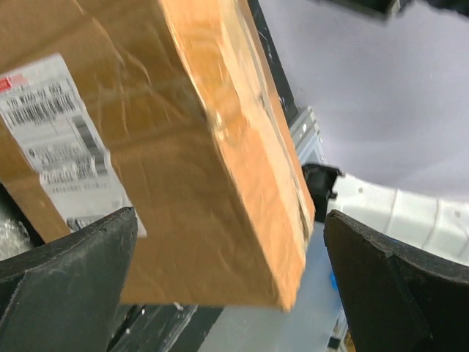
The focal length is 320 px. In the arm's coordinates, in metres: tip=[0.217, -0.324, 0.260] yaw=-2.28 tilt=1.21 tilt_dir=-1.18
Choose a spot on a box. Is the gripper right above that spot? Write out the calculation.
Box: pixel (107, 95)
Where the gripper would land: (37, 214)
Offset right in the image ≈ -0.030 m (measured parallel to the ground, though from here the point appears right of the landing spot)
Offset up in the image ≈ 0.066 m
Image right, in the arm's axes = (cos(yaw), sin(yaw)) = (cos(-2.28), sin(-2.28)) = (-0.651, -0.759)
Image up, in the arm's axes = (-sin(yaw), cos(yaw)) = (0.759, -0.651)
Move = offset right × image right + offset up × image up = -0.030 × (-0.651, -0.759) + 0.066 × (0.759, -0.651) = (0.070, -0.020) m
New position = tip + move = (0.217, -0.324) + (0.070, -0.020) = (0.287, -0.344) m
Length of the move = √(0.070² + (-0.020)²) = 0.073 m
Lined up (within 0.02 m)? 0.073 ≥ 0.02, so no
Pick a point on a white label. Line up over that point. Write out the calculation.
White label: pixel (34, 93)
Where the gripper would land: (37, 214)
Offset right in the image ≈ -0.050 m
Offset up in the image ≈ 0.074 m
Image right, in the arm's axes = (cos(yaw), sin(yaw)) = (cos(-2.28), sin(-2.28)) = (-0.651, -0.759)
Image up, in the arm's axes = (-sin(yaw), cos(yaw)) = (0.759, -0.651)
Move = offset right × image right + offset up × image up = -0.050 × (-0.651, -0.759) + 0.074 × (0.759, -0.651) = (0.089, -0.010) m
New position = tip + move = (0.217, -0.324) + (0.089, -0.010) = (0.306, -0.334) m
Length of the move = √(0.089² + (-0.010)²) = 0.090 m
Already lined up (within 0.02 m)? 0.090 ≥ 0.02, so no
